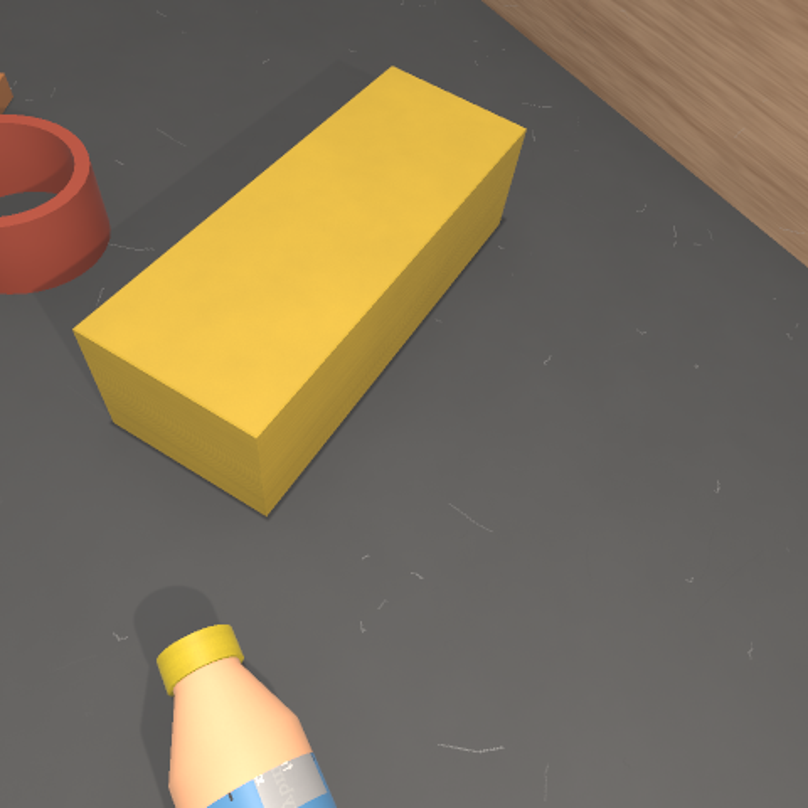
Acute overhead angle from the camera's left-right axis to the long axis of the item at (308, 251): 59 deg
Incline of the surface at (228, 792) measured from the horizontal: 14 deg
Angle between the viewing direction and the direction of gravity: 34 deg
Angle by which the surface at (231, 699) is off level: 28 deg
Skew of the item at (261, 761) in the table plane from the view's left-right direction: 62 deg
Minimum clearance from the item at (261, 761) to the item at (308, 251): 60 mm
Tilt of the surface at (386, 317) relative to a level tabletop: 90 deg
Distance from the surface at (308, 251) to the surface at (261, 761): 216 mm
